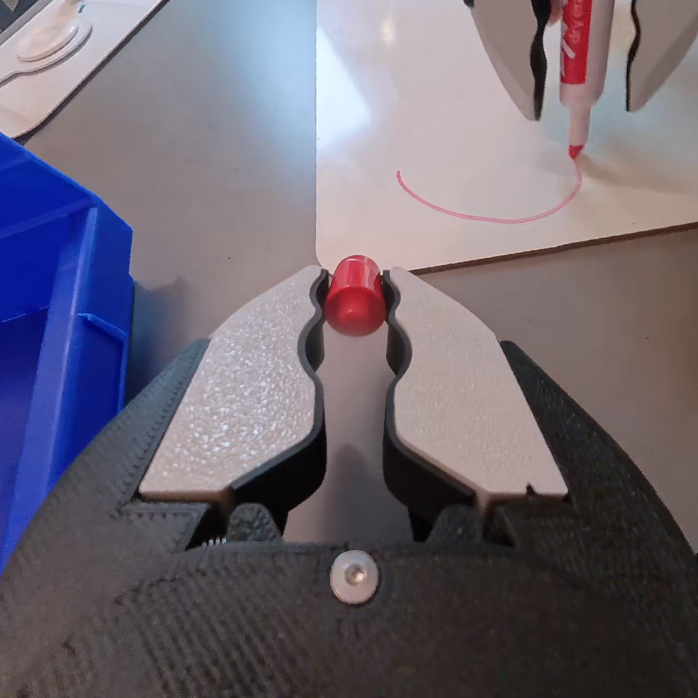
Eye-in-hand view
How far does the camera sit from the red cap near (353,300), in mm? 114mm
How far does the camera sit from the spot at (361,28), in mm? 258mm
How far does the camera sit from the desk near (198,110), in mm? 270mm
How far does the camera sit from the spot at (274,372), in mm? 88mm
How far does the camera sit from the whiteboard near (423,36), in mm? 239mm
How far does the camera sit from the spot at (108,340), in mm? 168mm
